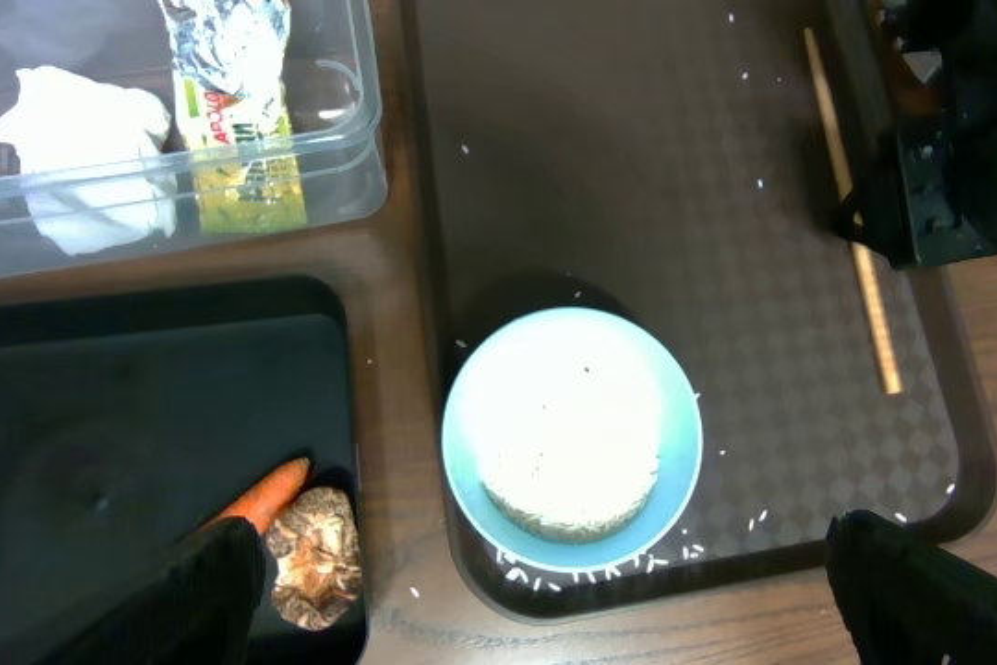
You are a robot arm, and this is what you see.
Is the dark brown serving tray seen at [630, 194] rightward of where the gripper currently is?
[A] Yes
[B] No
A
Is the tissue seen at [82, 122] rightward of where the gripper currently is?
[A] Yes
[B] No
B
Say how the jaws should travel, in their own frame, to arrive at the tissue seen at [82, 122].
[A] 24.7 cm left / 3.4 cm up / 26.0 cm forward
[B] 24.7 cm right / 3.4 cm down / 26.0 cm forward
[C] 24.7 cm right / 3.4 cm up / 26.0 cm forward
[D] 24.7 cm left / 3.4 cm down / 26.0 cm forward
A
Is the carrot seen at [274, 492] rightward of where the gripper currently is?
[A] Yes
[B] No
B
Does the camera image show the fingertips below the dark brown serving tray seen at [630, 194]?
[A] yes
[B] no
A
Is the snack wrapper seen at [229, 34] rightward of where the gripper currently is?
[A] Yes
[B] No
B
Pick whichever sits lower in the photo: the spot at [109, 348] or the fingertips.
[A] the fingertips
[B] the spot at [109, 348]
A
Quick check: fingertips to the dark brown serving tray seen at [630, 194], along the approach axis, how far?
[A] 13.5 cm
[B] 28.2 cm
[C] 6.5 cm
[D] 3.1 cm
B
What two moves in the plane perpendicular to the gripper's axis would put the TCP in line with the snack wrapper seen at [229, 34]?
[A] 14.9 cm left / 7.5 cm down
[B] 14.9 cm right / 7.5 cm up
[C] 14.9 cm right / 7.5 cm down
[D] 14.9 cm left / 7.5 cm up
D
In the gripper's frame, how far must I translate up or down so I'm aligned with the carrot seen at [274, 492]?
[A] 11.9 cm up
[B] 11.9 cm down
B
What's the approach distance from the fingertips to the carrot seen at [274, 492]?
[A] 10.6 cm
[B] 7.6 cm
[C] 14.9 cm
C
